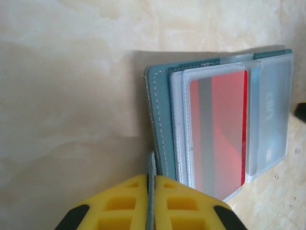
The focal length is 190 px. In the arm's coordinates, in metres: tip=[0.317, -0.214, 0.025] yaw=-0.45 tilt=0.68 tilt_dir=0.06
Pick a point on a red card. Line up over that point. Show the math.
Red card: at (222, 130)
Going straight down, the gripper lands at: (140, 177)
Error right in the picture ≈ 0.049 m
Error up in the picture ≈ 0.023 m
Picture right, in the arm's axes = (cos(yaw), sin(yaw)) = (cos(-0.45), sin(-0.45)) = (0.900, -0.435)
Picture up, in the arm's axes = (-sin(yaw), cos(yaw)) = (0.435, 0.900)
Move = error right · picture right + error up · picture up = 0.049 · (0.900, -0.435) + 0.023 · (0.435, 0.900) = (0.054, -0.001) m
New position = tip + move = (0.317, -0.214) + (0.054, -0.001) = (0.371, -0.215) m
Distance to move = √(0.054² + (-0.001)²) = 0.054 m
Lined up before the move (within 0.02 m)? 0.054 ≥ 0.02, so no
